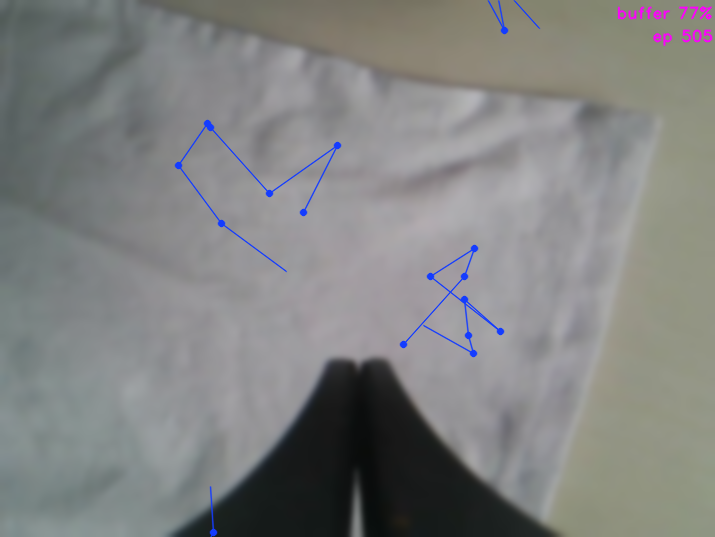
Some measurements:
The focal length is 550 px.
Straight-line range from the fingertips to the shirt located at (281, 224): 121 mm.
